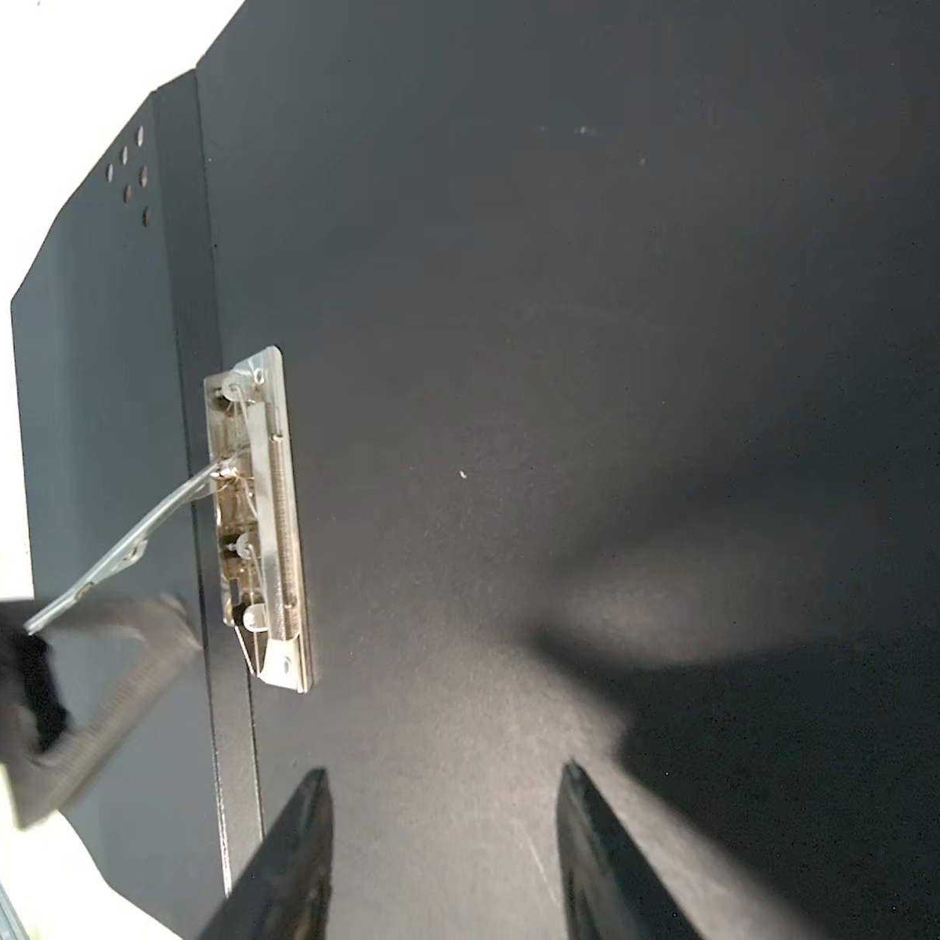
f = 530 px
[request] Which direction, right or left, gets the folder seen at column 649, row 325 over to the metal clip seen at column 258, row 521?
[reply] Left
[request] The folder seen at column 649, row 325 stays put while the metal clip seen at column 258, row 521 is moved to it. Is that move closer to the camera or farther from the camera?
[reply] Closer
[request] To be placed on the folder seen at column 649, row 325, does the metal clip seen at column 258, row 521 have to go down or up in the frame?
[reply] Up
